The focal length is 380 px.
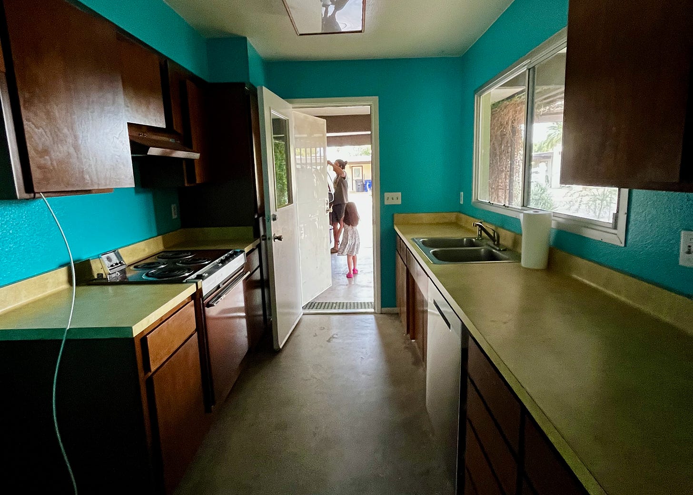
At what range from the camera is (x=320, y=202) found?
4.25m

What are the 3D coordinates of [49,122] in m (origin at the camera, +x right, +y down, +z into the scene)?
(-1.00, -0.42, 1.27)

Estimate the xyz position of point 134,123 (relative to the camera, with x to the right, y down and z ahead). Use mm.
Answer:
(-1059, -618, 1885)

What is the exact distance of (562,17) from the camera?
173 centimetres

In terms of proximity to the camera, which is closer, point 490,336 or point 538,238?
point 490,336

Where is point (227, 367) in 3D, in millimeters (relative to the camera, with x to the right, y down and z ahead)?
(-703, 708, 2227)

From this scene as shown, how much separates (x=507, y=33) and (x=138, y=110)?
2236 mm

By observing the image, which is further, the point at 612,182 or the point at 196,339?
the point at 196,339

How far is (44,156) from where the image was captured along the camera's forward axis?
1.24 meters

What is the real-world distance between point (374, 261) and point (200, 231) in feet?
5.31

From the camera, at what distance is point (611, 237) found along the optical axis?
1.45 m

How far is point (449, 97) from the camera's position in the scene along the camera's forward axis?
3.40 m

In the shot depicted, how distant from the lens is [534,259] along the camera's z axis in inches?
72.1

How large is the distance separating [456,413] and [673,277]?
0.86m

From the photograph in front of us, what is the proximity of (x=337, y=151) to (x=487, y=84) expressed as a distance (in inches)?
346

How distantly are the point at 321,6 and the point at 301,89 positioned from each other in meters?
1.31

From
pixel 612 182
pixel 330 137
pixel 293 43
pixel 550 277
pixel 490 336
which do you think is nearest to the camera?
pixel 612 182

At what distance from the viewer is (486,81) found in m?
2.79

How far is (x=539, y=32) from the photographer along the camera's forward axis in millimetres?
1951

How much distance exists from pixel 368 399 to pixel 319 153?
2741 mm

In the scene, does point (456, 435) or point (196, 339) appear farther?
point (196, 339)

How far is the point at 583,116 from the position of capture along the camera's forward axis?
1021 mm

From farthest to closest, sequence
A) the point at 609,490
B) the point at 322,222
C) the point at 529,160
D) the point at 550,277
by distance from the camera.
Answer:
the point at 322,222, the point at 529,160, the point at 550,277, the point at 609,490
